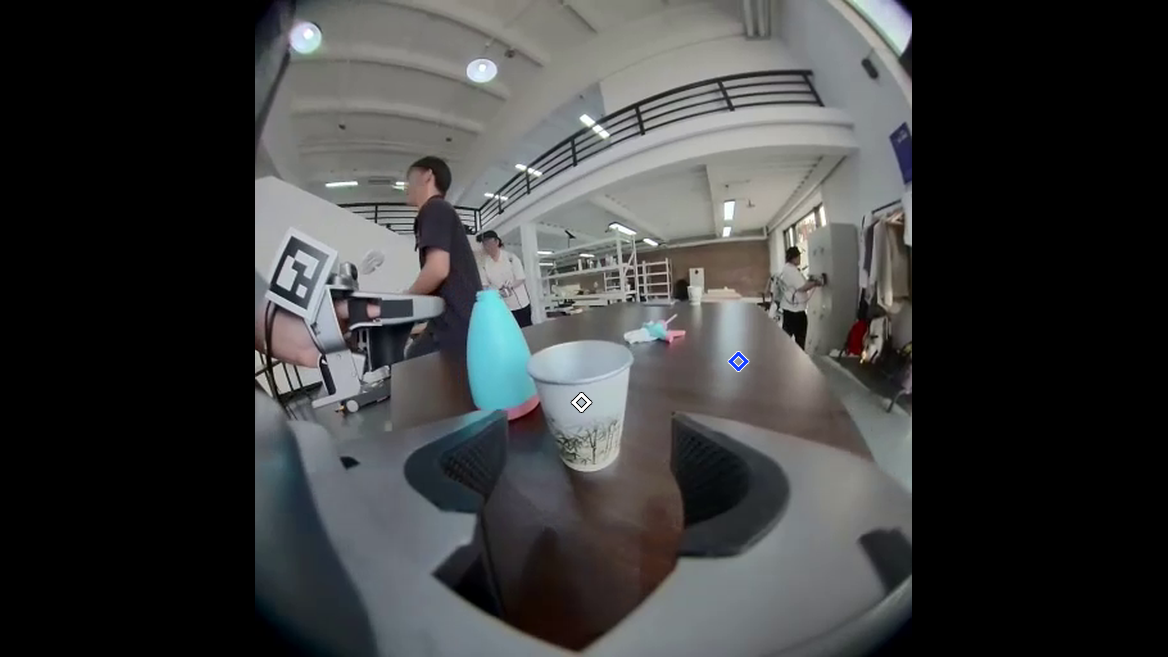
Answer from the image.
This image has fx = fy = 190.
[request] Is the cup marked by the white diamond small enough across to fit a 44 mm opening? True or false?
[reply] false
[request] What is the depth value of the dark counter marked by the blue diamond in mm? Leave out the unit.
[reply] 271
